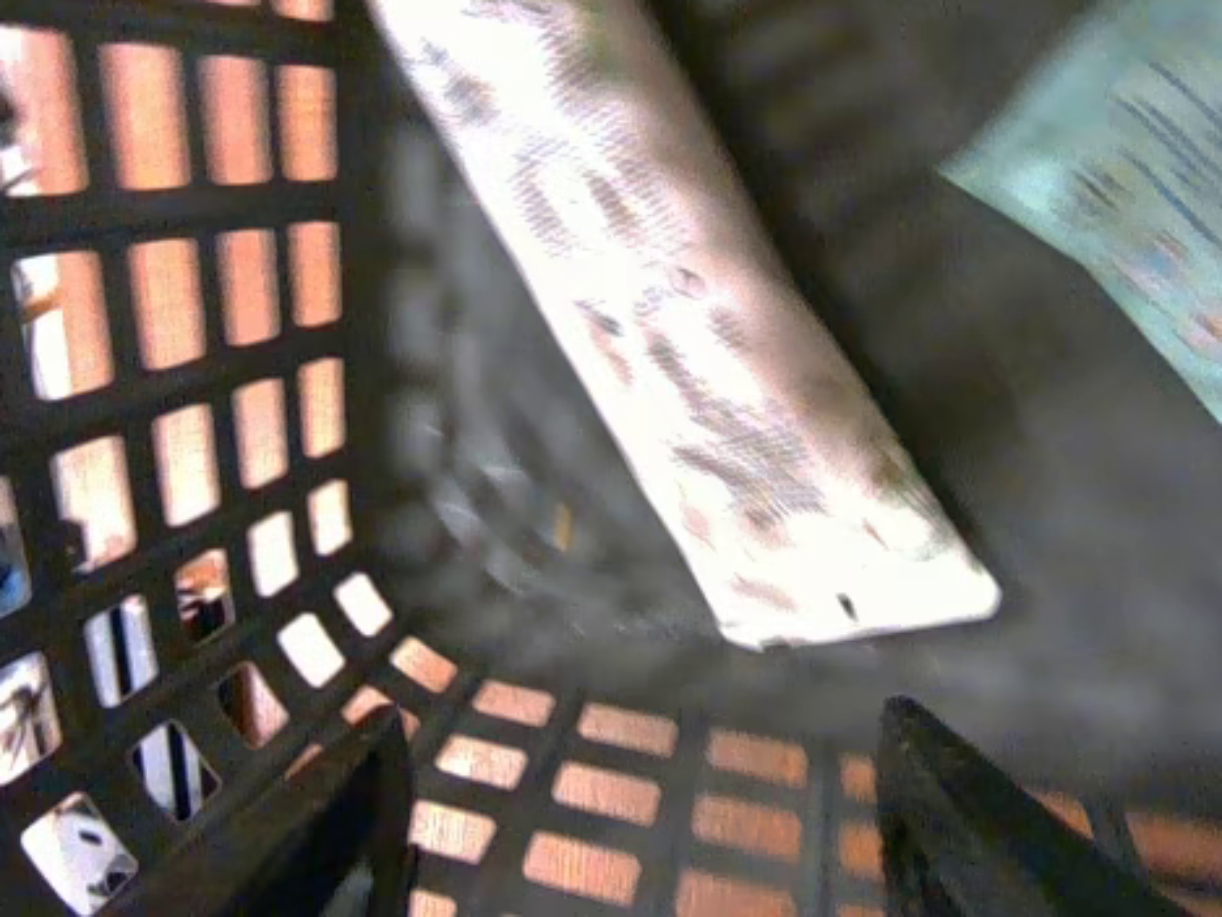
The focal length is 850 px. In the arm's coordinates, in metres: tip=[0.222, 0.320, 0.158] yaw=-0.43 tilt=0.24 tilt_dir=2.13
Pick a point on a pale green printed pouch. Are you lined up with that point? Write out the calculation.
Pale green printed pouch: pixel (1189, 158)
Where the gripper would land: (743, 448)
Gap right in the picture ≈ 0.082 m
Gap up in the picture ≈ 0.064 m
Picture right, in the arm's axes = (cos(yaw), sin(yaw)) = (cos(-0.43), sin(-0.43)) = (0.909, -0.417)
Picture up, in the arm's axes = (-sin(yaw), cos(yaw)) = (0.417, 0.909)
Move = gap right × picture right + gap up × picture up = 0.082 × (0.909, -0.417) + 0.064 × (0.417, 0.909) = (0.101, 0.024) m
Goal = tip + move = (0.222, 0.320) + (0.101, 0.024) = (0.323, 0.344) m
Distance to move = √(0.101² + 0.024²) = 0.104 m
Lined up (within 0.02 m)? 0.104 ≥ 0.02, so no
